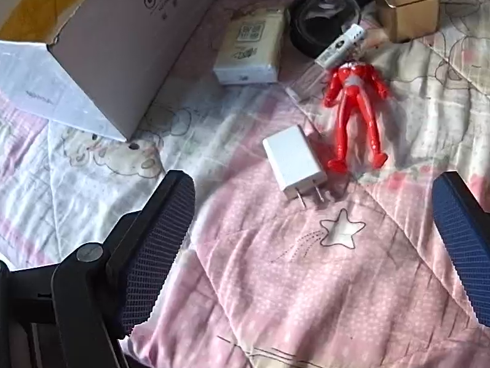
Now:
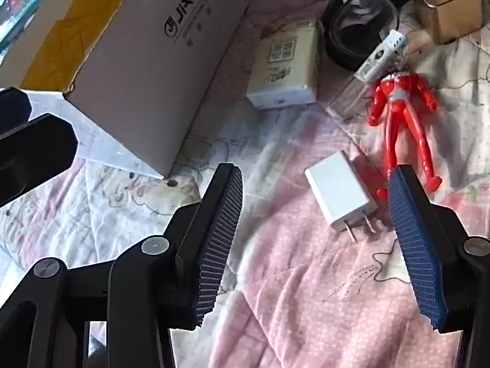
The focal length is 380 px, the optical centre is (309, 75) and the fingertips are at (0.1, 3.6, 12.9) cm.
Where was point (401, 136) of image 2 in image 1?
[352, 118]
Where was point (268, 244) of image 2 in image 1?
[222, 207]
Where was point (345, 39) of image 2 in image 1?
[309, 28]
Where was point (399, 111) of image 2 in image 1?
[353, 95]
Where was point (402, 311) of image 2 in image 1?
[345, 273]
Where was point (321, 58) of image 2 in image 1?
[285, 43]
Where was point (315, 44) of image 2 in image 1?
[281, 29]
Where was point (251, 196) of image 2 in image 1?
[210, 160]
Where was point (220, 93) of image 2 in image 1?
[186, 68]
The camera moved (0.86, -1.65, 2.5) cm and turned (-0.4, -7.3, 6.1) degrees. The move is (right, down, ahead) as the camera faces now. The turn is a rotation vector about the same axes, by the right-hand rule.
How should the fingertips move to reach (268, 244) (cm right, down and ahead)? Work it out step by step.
In image 1: (222, 207)
Lens distortion: too large to triangulate
Depth ≈ 23.5 cm
Right of the camera ≈ -2.7 cm
Down from the camera ≈ 11.3 cm
Offset = (right, down, depth) − fingertips = (-2.7, 11.3, 23.5) − (0.1, 3.6, 12.9) = (-2.8, 7.7, 10.6) cm
If I closed now, would that point be between the fingertips? no
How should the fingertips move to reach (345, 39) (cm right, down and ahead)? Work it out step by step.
In image 1: (309, 28)
Lens distortion: small
With the camera's turn undone = (309, 28) rotated by (0.4, 7.3, -6.1) degrees = (352, 23)
Parallax in y = 23 − 39 = -16 px
Pixels from centre = 23 − 75 = -52 px
Depth = (focal length × move down − pixels from centre × move ahead) / parallax = (380 × (-1.65) − (-52) × 2.5) / (-16) = (-627 − (-130)) / (-16) = -497 / (-16) = 31.1 cm
Right of the camera = (x − centre x) × depth / focal length = (345 − 309) × 31.1 / 380 = 2.9 cm
Down from the camera = (y − centre y) × depth / focal length = (39 − 75) × 31.1 / 380 = -2.9 cm
Offset = (right, down, depth) − fingertips = (2.9, -2.9, 31.1) − (0.1, 3.6, 12.9) = (2.8, -6.5, 18.2) cm
If I closed now, would that point be between the fingertips? no
